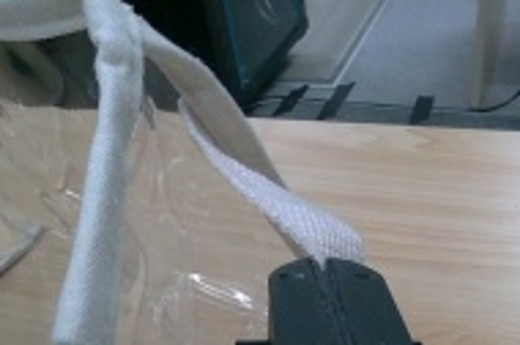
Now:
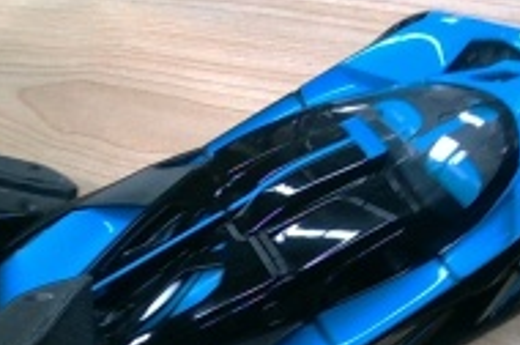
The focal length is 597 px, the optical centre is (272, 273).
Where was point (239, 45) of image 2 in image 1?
out of view
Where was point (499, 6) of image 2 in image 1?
out of view
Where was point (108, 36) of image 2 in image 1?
out of view
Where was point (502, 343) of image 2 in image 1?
out of view
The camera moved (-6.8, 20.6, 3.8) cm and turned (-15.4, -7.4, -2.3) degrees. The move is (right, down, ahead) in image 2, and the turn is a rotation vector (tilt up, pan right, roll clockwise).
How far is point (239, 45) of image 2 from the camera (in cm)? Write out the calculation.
Match in image 1: out of view, so can't triangulate
Depth ≈ 18.9 cm
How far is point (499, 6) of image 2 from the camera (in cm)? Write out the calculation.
Match in image 1: out of view, so can't triangulate
Depth ≈ 16.9 cm
